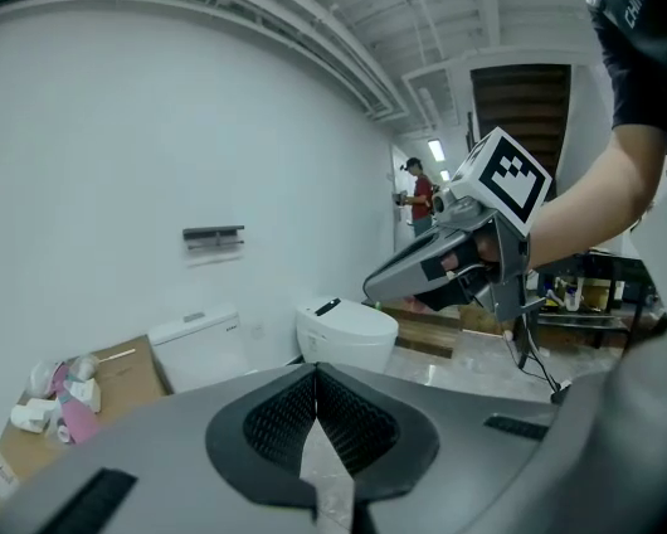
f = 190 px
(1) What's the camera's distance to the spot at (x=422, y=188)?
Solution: 233.8 centimeters
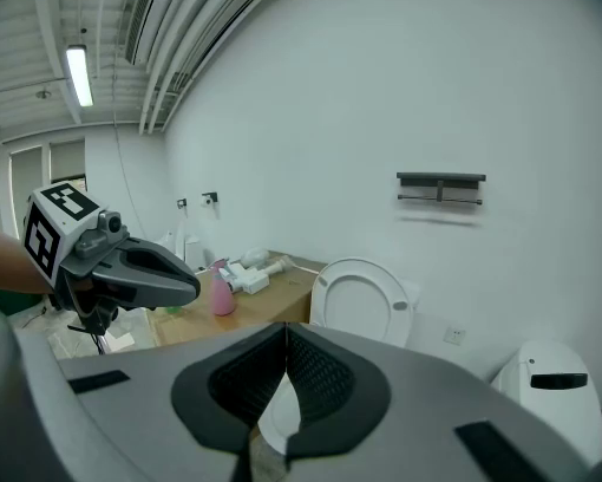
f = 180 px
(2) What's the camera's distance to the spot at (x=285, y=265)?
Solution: 95.7 centimeters
